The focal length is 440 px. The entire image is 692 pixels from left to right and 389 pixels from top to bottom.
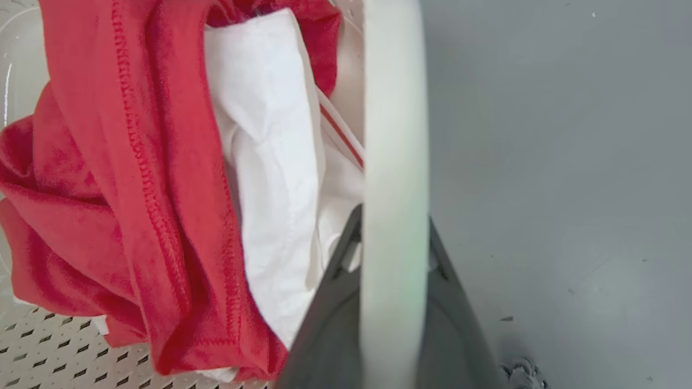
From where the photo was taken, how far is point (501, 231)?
242 millimetres

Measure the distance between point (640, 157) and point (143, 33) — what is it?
24.3cm

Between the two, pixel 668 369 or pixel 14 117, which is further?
pixel 14 117

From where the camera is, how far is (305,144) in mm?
190

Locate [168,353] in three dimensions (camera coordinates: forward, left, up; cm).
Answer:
(19.7, 7.8, -6.9)

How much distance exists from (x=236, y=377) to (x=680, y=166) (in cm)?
25.0

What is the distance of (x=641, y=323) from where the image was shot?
22.1 centimetres

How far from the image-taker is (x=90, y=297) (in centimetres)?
22.3

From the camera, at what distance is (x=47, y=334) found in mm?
260

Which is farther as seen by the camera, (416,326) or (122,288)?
(122,288)

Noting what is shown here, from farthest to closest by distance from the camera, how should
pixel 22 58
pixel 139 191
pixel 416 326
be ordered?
pixel 22 58, pixel 139 191, pixel 416 326

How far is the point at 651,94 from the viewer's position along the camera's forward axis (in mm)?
212

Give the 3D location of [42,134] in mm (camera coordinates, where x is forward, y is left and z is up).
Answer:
(239, 160, 32)

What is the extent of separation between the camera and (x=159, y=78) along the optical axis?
0.617ft

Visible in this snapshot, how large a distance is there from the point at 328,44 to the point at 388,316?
0.589 ft

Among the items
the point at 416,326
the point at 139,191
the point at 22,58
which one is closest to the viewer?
the point at 416,326

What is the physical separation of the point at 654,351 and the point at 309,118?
8.57 inches

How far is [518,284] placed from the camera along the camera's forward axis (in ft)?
0.791

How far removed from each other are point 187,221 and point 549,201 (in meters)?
0.184

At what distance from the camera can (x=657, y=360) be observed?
220 mm

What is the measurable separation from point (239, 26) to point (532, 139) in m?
0.159

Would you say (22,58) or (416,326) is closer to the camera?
(416,326)

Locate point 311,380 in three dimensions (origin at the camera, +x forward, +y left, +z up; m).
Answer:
(0.064, 0.005, -0.027)
